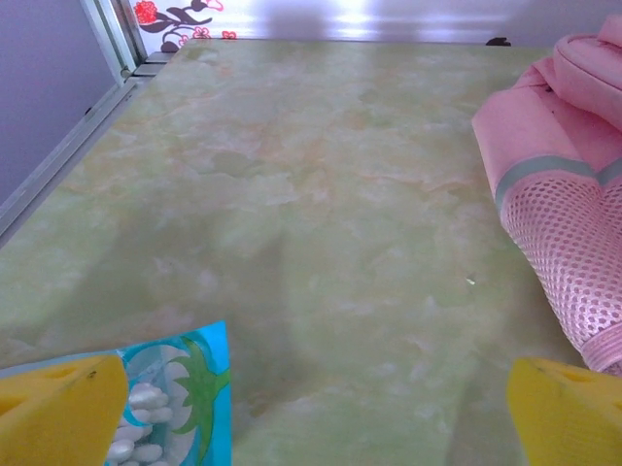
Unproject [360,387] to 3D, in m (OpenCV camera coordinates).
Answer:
(0.021, 0.067, 0.163)

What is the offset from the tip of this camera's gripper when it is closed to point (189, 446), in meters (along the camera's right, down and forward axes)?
(-0.045, 0.048, 0.042)

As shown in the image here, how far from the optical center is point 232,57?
387 mm

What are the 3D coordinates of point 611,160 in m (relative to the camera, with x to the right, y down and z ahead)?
(0.145, -0.035, 0.182)

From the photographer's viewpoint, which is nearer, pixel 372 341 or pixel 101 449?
pixel 101 449

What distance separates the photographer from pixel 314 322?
0.18 metres

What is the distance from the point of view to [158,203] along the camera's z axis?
246mm

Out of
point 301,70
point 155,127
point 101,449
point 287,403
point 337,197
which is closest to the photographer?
point 101,449

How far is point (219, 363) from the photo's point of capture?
16.0 centimetres

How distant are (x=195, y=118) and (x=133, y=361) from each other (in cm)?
21.3

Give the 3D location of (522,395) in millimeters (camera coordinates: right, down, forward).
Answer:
(49, 38, 87)

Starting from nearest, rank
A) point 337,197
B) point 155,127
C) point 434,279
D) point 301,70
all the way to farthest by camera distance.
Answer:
point 434,279, point 337,197, point 155,127, point 301,70

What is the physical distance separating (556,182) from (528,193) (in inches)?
0.50

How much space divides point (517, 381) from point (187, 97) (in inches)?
13.07

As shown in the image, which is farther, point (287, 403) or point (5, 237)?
point (5, 237)

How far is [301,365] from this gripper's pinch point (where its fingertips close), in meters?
0.08

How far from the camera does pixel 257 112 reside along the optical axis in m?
0.31

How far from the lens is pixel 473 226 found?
22.1 centimetres

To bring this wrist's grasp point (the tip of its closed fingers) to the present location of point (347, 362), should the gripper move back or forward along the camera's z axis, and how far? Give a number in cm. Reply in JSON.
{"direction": "forward", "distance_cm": 7.6}

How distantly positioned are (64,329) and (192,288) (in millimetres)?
64

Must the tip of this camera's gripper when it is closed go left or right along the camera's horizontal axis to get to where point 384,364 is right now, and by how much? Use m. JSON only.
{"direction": "right", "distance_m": 0.032}

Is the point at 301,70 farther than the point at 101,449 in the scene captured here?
Yes

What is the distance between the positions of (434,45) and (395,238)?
26.7 centimetres

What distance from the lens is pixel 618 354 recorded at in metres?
0.13

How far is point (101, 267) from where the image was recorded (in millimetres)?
213

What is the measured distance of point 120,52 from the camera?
16.70 inches

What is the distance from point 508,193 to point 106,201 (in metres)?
0.24
